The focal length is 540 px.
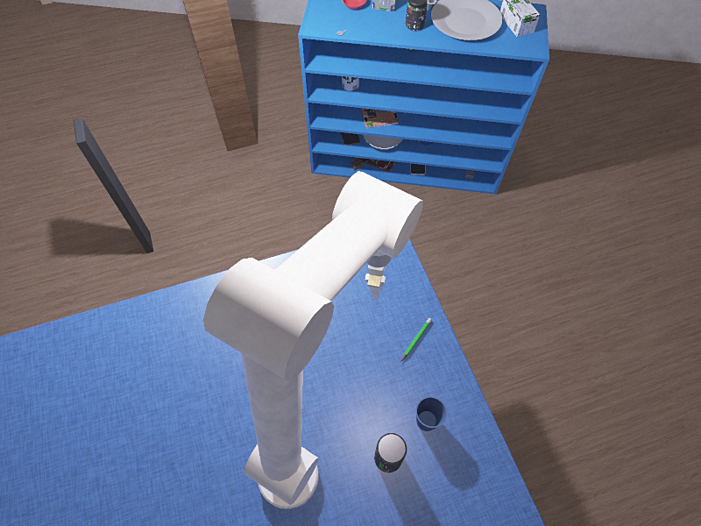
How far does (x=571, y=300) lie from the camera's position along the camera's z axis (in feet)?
7.670

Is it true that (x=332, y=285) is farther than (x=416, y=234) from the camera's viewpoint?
No

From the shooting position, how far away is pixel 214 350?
139.6 centimetres

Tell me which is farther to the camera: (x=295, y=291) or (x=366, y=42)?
(x=366, y=42)

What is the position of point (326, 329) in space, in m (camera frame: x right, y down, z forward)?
(-0.030, 0.081, 0.662)

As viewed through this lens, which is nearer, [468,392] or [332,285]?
[332,285]

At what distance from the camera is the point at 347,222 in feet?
2.518

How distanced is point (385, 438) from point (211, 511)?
16.80 inches

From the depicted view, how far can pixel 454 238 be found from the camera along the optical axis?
2.492 metres

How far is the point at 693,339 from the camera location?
225.0cm

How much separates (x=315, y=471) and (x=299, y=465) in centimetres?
18.5

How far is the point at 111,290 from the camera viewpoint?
2.354 metres

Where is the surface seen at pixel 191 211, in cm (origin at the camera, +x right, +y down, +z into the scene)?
(-75.5, -24.3, 256.0)

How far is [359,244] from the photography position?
0.749 metres

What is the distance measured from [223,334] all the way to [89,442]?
89.5cm

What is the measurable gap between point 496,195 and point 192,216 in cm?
145.9

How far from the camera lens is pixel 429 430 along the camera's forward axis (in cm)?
126.6
